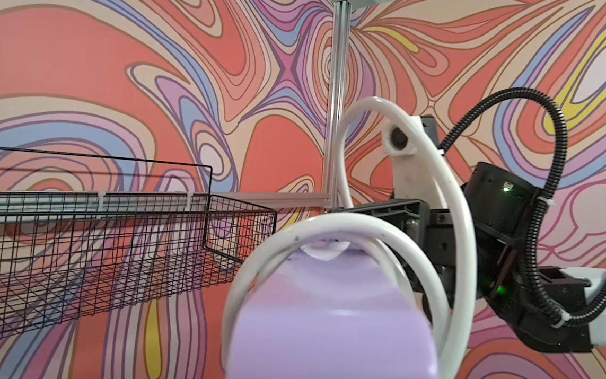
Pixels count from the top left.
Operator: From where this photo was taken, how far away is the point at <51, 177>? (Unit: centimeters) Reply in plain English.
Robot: From the lens, the point at <51, 177> is about 48.1 centimetres away.
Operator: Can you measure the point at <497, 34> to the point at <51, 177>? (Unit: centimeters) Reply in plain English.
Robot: The estimated distance from the point at <51, 177> to the point at <497, 34> is 84.2 centimetres.
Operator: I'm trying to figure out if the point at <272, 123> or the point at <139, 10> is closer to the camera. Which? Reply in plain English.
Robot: In the comparison between the point at <272, 123> and the point at <139, 10>, the closer to the camera is the point at <139, 10>.
